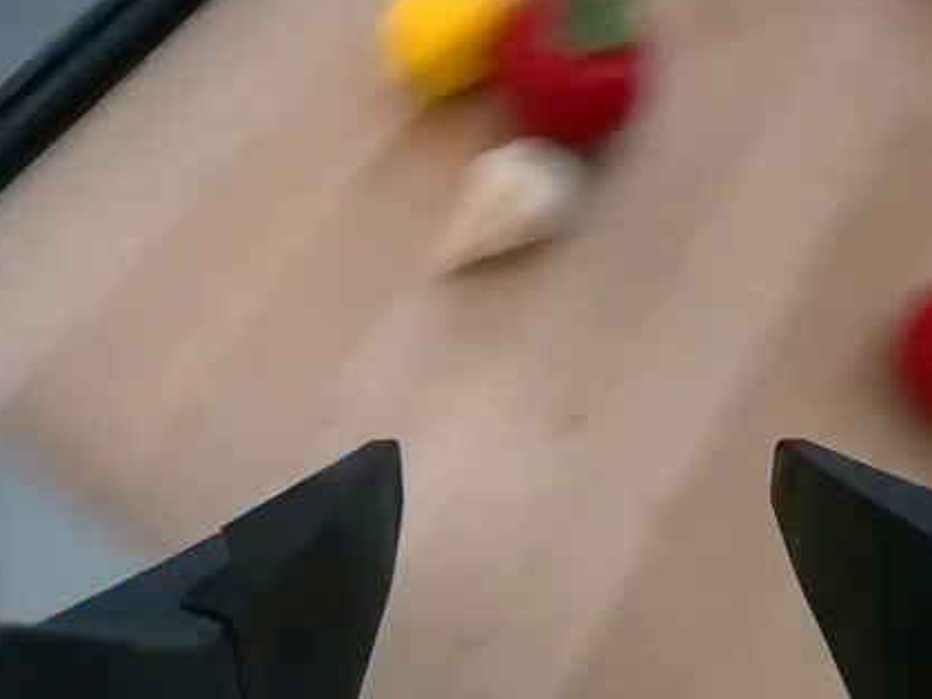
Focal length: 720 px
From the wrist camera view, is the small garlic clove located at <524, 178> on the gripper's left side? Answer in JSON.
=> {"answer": true}
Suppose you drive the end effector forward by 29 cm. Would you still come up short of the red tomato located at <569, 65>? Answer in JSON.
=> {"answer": false}
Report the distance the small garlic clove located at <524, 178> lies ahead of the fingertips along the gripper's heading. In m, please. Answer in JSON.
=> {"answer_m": 0.197}
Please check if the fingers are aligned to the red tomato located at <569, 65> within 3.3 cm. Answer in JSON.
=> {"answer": false}
